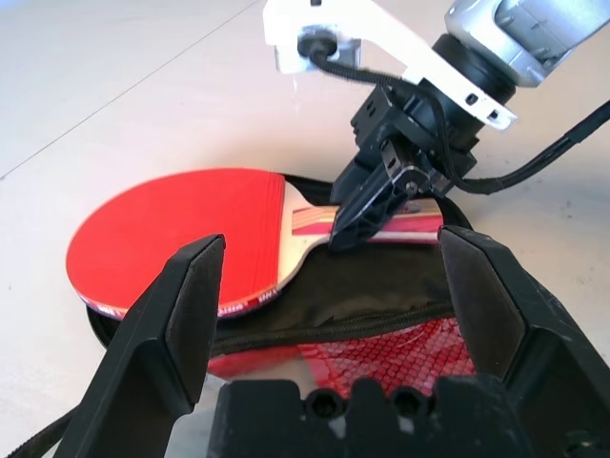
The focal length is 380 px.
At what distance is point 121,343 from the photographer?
0.08 meters

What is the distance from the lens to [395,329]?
0.767ft

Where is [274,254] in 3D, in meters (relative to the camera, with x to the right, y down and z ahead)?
(-0.022, 0.017, 0.264)

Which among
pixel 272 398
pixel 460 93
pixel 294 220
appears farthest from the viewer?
pixel 294 220

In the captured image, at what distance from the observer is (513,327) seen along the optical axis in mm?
82

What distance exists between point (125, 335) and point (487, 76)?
0.22m

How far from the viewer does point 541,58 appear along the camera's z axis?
0.639 feet

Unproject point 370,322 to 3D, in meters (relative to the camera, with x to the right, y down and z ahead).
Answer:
(0.041, 0.059, 0.237)

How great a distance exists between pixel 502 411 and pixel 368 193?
0.20 metres

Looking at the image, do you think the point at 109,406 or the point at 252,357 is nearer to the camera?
the point at 109,406

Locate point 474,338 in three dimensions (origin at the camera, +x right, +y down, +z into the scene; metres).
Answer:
(0.045, 0.029, 0.099)

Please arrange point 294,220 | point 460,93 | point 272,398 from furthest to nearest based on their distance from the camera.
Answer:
point 294,220, point 460,93, point 272,398

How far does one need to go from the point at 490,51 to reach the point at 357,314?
0.557 ft

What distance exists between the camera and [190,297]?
96 millimetres

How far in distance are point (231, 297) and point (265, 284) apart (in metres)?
0.02

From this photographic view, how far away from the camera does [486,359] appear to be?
9.2 cm

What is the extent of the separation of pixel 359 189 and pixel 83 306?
21.7cm

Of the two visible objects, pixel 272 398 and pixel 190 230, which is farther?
pixel 190 230

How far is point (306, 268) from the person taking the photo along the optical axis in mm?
275

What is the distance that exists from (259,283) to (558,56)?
212 millimetres

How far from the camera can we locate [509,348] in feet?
0.27

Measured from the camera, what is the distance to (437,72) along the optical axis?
19.8cm

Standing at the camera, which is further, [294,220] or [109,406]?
[294,220]
